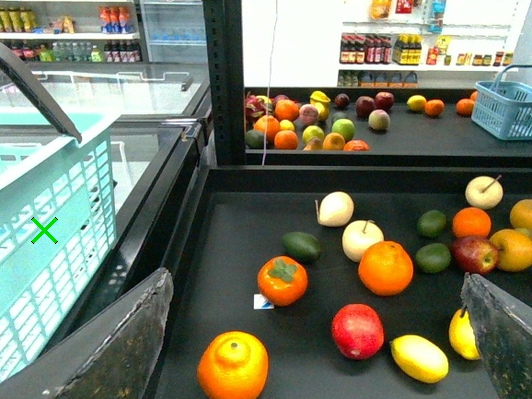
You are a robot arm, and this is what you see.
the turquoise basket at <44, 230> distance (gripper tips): 36 cm
